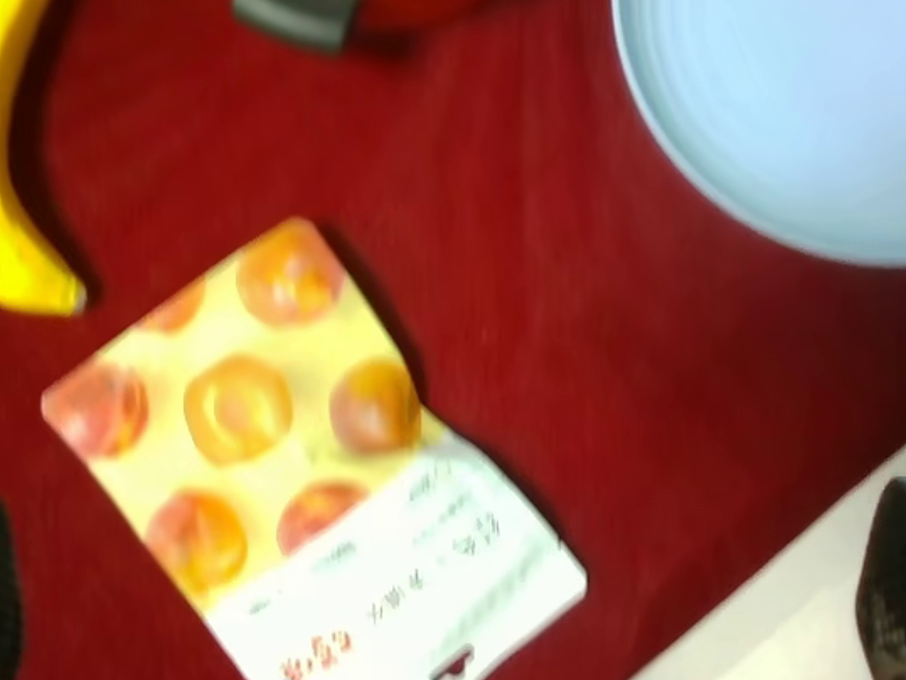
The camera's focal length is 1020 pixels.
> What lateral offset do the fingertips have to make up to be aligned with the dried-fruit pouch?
2.5 inches to the left.
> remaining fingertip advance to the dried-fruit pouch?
9.8 inches.
